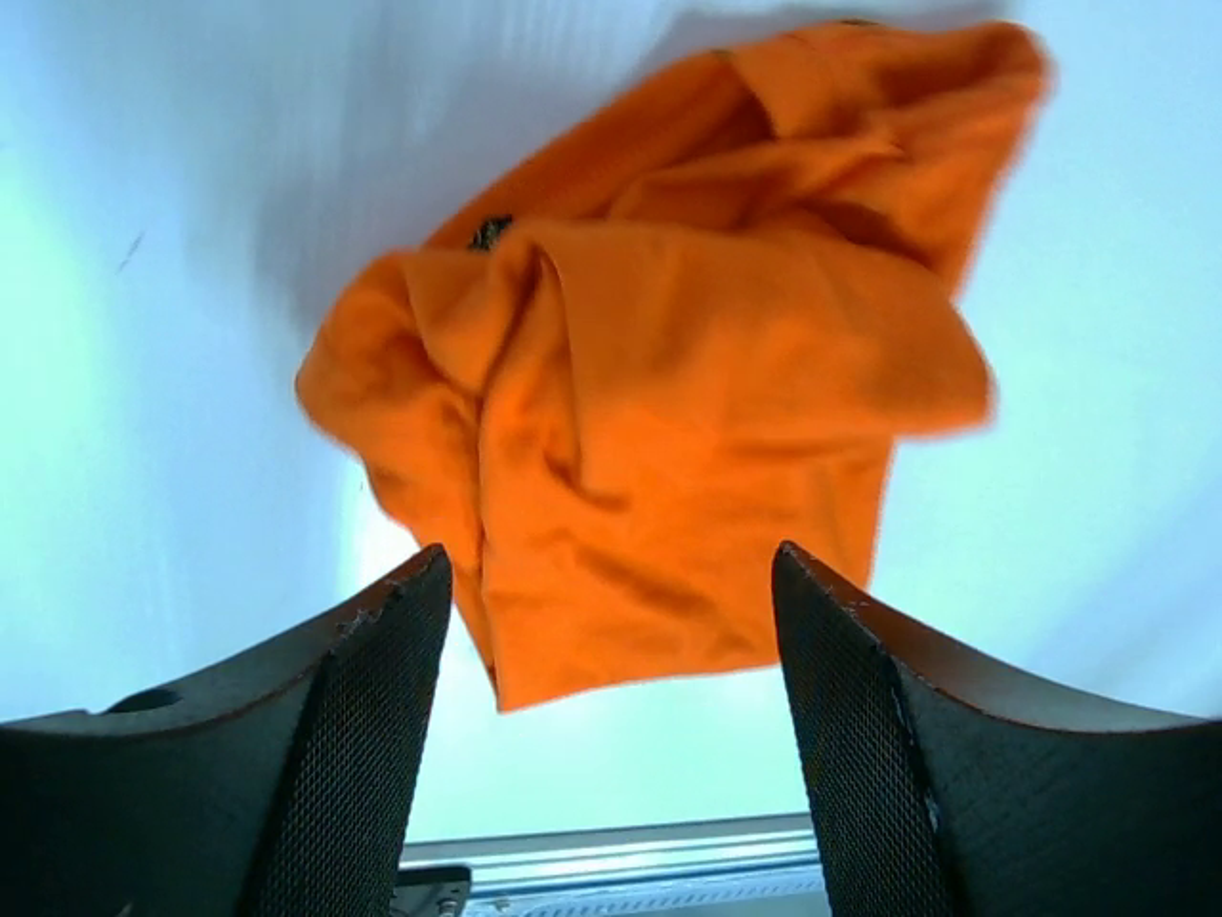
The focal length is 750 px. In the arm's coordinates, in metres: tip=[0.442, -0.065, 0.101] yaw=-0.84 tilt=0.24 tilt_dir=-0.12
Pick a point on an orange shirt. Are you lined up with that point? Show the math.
Orange shirt: pixel (669, 383)
Going straight down, the gripper lands at: (585, 455)
Offset right in the picture ≈ 0.019 m
Offset up in the picture ≈ 0.019 m
Picture right, in the arm's axes = (cos(yaw), sin(yaw)) = (cos(-0.84), sin(-0.84)) = (0.667, -0.745)
Picture up, in the arm's axes = (-sin(yaw), cos(yaw)) = (0.745, 0.667)
Move = offset right * picture right + offset up * picture up = 0.019 * (0.667, -0.745) + 0.019 * (0.745, 0.667) = (0.027, -0.001) m
Target = tip + move = (0.442, -0.065) + (0.027, -0.001) = (0.469, -0.066) m
Length of the move = sqrt(0.027^2 + (-0.001)^2) = 0.027 m
Lined up (within 0.02 m)? 0.027 >= 0.02, so no
